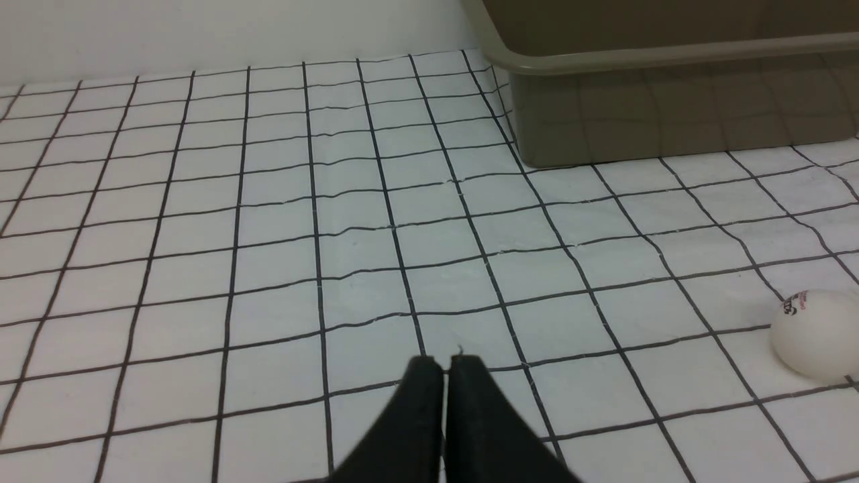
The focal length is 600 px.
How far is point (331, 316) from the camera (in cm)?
32.0
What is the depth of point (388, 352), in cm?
30.0
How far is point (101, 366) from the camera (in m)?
0.298
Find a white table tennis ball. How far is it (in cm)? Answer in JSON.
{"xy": [815, 324], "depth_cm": 26.6}
